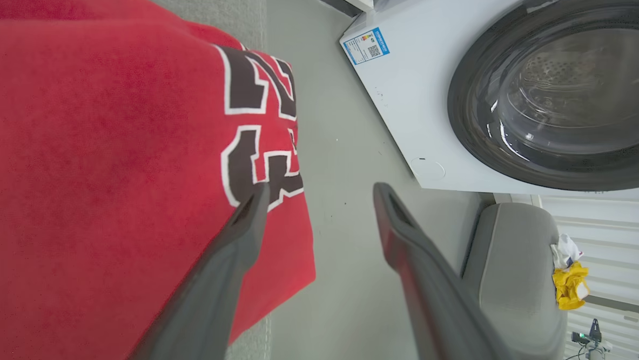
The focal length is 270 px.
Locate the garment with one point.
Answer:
(107, 144)

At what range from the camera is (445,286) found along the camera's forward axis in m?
0.07

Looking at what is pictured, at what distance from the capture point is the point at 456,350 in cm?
5.3

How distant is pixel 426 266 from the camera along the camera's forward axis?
7.0 cm

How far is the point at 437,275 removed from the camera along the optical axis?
6.8 centimetres

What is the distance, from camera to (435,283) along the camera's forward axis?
0.07 metres

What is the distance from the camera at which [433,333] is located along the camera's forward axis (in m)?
0.06
